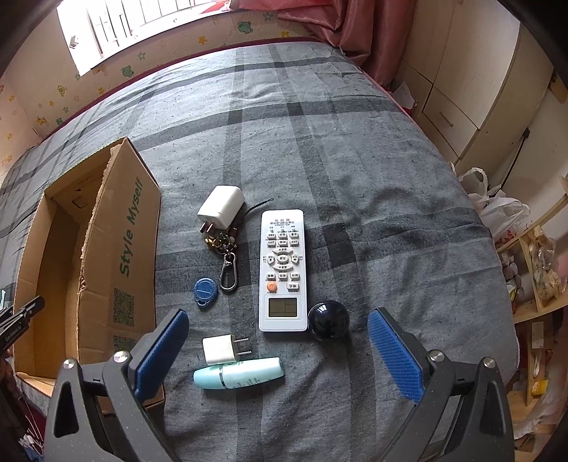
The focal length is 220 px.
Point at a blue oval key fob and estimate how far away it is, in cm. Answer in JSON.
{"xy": [206, 291], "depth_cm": 22.4}
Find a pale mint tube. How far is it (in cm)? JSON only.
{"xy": [239, 374], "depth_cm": 17.1}
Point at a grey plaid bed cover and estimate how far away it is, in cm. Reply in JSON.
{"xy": [287, 122], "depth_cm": 34.6}
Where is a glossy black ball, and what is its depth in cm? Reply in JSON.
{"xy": [328, 318], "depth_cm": 17.7}
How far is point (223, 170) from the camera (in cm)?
30.4
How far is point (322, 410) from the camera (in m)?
0.164
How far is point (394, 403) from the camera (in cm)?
15.4
